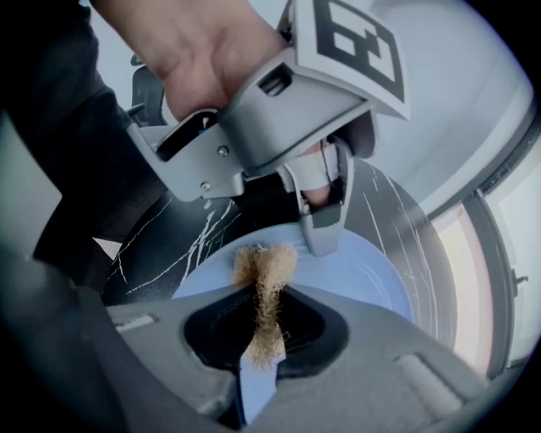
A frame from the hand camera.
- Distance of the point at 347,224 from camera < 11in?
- Yep
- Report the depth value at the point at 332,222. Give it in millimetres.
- 102mm
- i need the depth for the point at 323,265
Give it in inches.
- 5.0in
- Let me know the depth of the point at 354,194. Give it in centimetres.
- 21.4cm
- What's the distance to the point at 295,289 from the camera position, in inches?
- 2.7in
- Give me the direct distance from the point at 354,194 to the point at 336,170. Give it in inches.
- 6.8in
